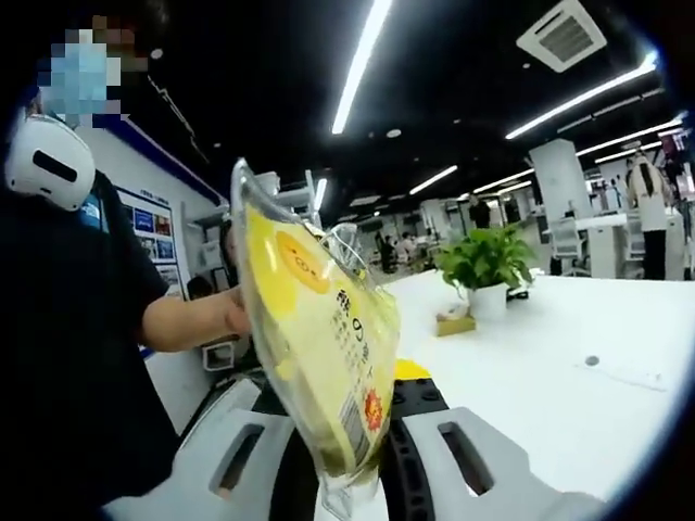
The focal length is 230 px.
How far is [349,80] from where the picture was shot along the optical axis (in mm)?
1699

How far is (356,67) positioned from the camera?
1.522 meters

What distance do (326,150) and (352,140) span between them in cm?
44.4

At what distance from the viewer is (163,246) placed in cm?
156.6

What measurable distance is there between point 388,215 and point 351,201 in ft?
3.083

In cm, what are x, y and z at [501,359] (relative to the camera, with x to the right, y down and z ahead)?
(37.2, 25.2, 43.1)

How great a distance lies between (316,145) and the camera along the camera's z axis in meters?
3.170

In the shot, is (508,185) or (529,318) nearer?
(529,318)

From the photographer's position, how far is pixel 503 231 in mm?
612

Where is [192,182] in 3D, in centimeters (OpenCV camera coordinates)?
(-200.1, -94.6, 233.0)

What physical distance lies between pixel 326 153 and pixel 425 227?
2.898 m

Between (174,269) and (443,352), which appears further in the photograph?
(174,269)

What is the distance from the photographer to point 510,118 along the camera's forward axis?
258.9cm

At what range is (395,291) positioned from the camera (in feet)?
4.920

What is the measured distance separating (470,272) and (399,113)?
2828 mm

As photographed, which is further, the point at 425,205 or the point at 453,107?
the point at 425,205

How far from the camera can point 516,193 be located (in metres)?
4.131
